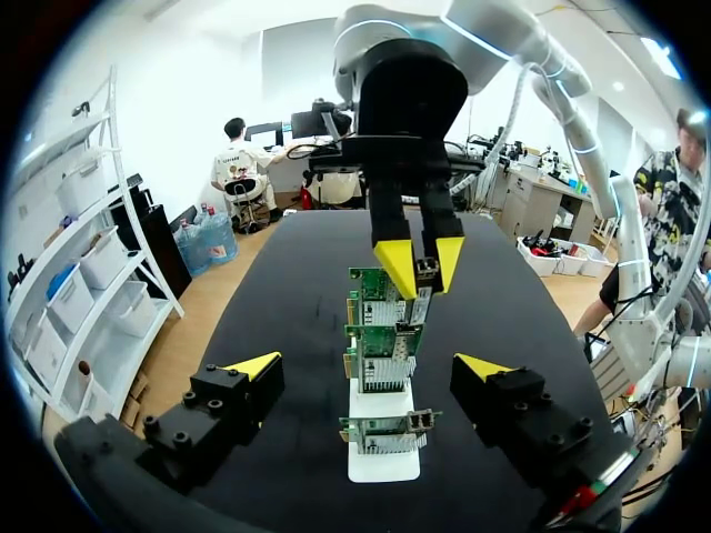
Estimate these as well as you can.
1. Length of the straight line joining the small silver optical module at pixel (426, 269) and point (540, 270)?
A string stretched from the small silver optical module at pixel (426, 269) to point (540, 270) would measure 201.3 cm.
2. Please tell me whether the small silver optical module at pixel (426, 269) or point (364, 348) is farther from the camera.
Checking the small silver optical module at pixel (426, 269) against point (364, 348), the farther from the camera turns out to be point (364, 348).
3. From the camera, how far is point (411, 228)?
Point (411, 228) appears at a camera distance of 62.7 cm.
4. Range to point (511, 277)?
From the look of it, point (511, 277) is 46.5 cm from the camera.
5. how far past point (396, 327) is point (204, 185), depth-wise
The front-to-back separation from point (396, 327) back to point (204, 185) is 178.7 cm.
